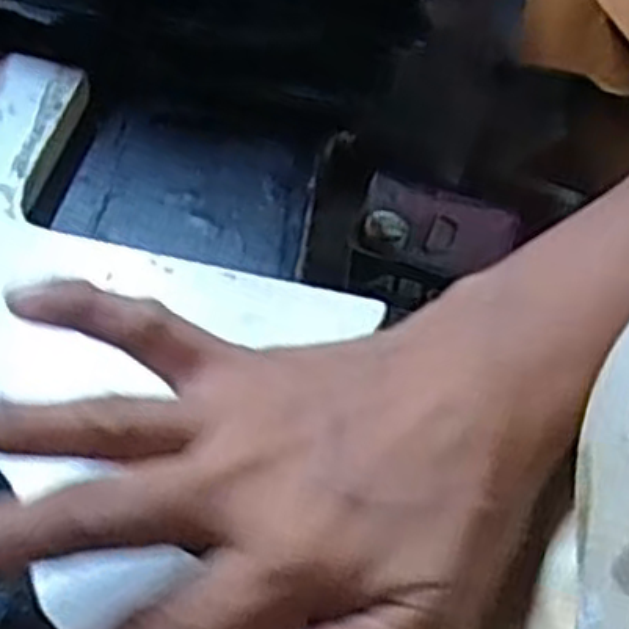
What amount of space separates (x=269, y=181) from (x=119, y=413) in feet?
0.536

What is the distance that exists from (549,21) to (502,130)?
0.218 meters

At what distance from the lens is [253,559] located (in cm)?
25.3

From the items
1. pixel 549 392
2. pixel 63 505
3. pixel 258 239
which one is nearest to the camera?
pixel 63 505

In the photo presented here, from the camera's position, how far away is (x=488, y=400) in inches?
11.03

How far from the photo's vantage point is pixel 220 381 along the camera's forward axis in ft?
0.920

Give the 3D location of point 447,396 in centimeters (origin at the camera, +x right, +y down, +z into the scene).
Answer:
(3.4, 2.1, 28.1)

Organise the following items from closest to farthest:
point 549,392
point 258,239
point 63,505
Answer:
point 63,505, point 549,392, point 258,239

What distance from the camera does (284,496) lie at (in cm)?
25.5

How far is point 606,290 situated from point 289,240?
0.127 m

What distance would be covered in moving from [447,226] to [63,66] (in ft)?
2.258

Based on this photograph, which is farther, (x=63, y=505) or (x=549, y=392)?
(x=549, y=392)

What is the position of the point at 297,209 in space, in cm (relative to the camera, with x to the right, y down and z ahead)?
(-0.7, -4.0, 39.5)

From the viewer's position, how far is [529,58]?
1.081 m

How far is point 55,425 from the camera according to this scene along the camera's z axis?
0.250 meters

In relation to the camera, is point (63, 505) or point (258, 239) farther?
point (258, 239)

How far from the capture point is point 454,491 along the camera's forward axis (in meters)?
0.266

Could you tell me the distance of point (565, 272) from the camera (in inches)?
11.95

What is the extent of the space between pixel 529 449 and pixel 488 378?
0.067 ft

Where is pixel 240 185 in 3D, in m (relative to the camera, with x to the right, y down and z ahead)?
(-0.028, -0.049, 0.398)

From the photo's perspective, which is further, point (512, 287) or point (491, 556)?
point (512, 287)

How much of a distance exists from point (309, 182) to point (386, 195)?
67.6 cm

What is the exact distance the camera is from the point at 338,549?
9.94 inches
